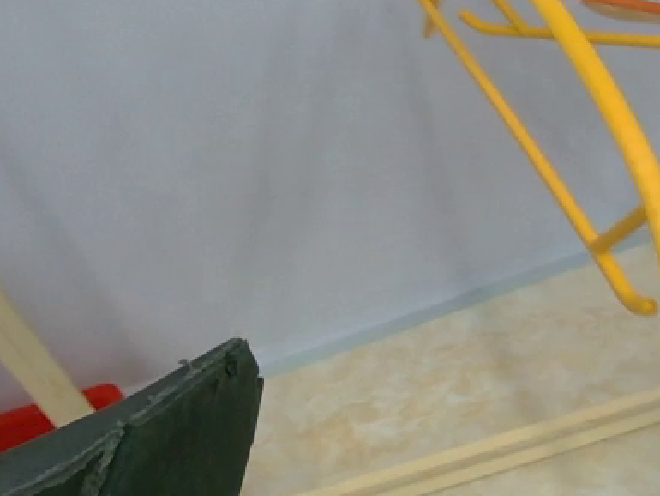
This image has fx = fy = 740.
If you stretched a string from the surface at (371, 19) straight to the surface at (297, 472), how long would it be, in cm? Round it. ~40 centimetres
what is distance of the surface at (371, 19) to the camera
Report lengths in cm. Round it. ~60 centimetres
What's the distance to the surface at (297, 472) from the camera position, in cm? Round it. ~69 centimetres
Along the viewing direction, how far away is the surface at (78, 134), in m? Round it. ~0.61 metres
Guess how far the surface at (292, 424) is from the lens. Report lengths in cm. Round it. ~73 centimetres
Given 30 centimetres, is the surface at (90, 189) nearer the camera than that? no
